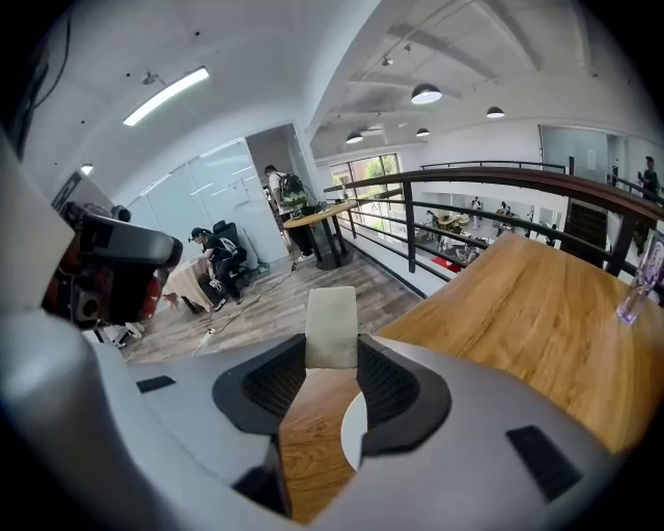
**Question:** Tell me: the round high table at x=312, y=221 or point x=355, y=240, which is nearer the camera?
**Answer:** the round high table at x=312, y=221

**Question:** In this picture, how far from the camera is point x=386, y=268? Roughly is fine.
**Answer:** 164 cm

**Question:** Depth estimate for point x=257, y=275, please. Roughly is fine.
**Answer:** 261 cm

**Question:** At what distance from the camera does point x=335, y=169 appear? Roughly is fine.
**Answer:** 540 cm

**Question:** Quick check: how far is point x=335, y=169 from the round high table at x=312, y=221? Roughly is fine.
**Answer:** 490 cm

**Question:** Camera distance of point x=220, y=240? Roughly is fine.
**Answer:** 211 cm

